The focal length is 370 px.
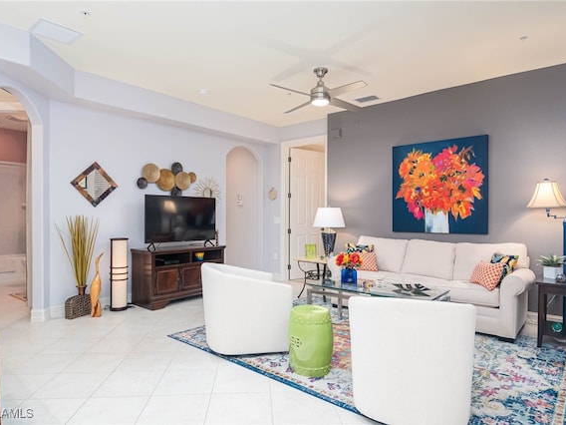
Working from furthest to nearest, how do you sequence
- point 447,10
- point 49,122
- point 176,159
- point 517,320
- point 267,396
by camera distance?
point 176,159, point 49,122, point 517,320, point 447,10, point 267,396

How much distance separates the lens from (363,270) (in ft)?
15.6

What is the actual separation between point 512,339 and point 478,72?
9.27ft

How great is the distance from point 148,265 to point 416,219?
3.51 metres

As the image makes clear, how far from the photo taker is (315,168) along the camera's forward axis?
7.31 metres

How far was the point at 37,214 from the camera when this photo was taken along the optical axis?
4.12m

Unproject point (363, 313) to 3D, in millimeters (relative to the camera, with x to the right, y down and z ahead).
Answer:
(440, 555, 2045)

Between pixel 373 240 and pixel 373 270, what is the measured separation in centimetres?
53

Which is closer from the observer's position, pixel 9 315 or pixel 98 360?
pixel 98 360

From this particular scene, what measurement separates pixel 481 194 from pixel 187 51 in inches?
145

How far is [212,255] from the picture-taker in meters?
5.50

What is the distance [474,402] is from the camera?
2371 millimetres

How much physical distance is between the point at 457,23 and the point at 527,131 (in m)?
1.81

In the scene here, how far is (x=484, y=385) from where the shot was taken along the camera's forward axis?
2611 millimetres

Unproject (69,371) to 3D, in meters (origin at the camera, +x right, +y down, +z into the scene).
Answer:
(-1.61, 1.20, 2.81)

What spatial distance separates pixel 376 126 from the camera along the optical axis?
17.9ft

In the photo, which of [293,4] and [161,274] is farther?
[161,274]

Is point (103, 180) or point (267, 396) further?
point (103, 180)

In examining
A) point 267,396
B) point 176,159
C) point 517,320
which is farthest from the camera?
point 176,159

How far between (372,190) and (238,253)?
2.99m

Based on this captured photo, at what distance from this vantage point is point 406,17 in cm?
300

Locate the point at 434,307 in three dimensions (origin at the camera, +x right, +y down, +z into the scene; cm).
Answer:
(76, 48, 188)

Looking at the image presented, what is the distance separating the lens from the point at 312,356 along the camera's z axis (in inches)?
106
